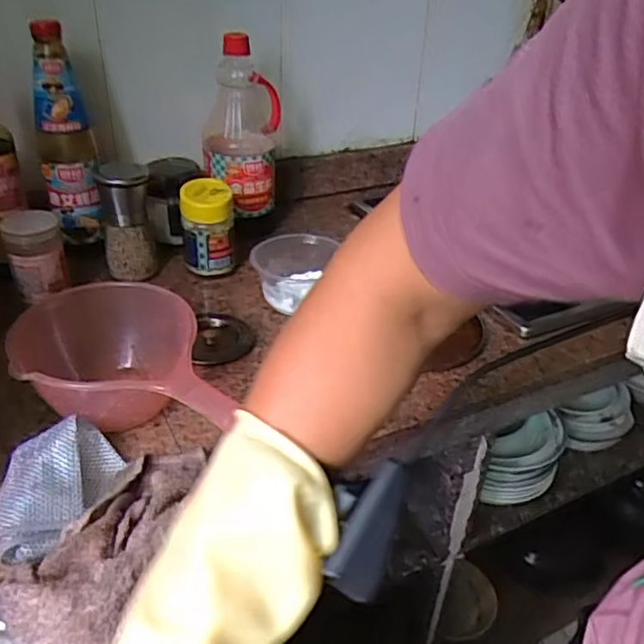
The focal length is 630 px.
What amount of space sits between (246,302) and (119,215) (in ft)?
0.582

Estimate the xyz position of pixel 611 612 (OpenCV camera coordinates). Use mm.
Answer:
(186, 187, 406)

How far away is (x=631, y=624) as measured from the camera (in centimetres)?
38.2

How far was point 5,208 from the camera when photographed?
0.719 metres

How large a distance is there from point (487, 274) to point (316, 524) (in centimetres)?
14.5

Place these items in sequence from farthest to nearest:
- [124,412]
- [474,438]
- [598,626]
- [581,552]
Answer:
[581,552] > [474,438] > [124,412] > [598,626]

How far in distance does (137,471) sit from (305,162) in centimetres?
64.9

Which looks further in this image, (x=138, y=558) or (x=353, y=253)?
(x=138, y=558)

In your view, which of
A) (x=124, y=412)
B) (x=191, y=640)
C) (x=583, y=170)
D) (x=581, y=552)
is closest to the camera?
(x=583, y=170)

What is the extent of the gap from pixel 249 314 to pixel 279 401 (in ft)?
1.420

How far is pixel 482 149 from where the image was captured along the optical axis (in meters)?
0.246

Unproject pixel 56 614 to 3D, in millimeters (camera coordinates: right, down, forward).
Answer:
(-165, 182, 393)

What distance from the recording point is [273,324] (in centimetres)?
73.2

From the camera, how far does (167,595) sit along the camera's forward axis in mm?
308

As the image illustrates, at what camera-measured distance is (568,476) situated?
41.86 inches

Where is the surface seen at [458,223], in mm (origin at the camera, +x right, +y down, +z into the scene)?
(56, -40, 258)

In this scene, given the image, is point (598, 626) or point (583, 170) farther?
point (598, 626)

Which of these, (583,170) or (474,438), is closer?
(583,170)

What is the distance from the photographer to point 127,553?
41.6cm

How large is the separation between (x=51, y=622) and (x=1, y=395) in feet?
0.884

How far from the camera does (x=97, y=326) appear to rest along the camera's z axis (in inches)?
24.68

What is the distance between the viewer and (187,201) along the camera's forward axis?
0.751 metres

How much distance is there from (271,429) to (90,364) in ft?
1.231
